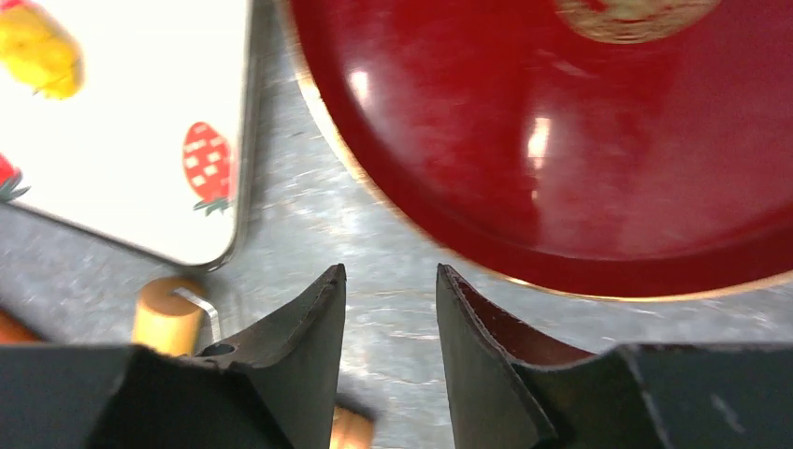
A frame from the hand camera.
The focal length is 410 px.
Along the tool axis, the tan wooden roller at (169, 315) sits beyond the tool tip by 1.5 in.
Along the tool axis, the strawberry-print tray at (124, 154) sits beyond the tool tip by 4.8 in.
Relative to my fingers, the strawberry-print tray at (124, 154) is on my left.
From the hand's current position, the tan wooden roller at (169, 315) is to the left.
